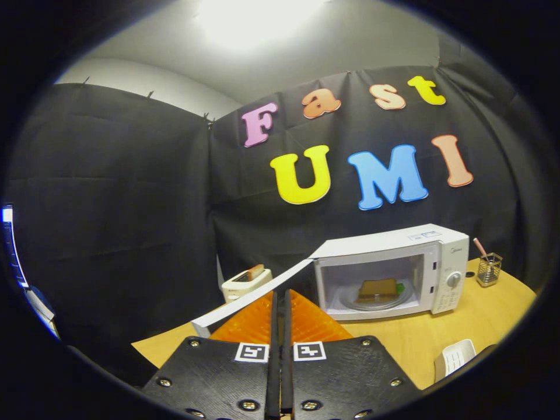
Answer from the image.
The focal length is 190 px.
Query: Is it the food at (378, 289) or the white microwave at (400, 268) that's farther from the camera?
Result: The white microwave is farther.
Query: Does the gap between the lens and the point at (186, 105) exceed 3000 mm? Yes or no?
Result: no
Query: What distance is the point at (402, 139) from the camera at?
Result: Maybe 70.1 cm.
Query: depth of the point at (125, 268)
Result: Looks like 61.9 cm.
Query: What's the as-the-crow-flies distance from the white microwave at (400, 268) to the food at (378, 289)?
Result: ~15.1 cm
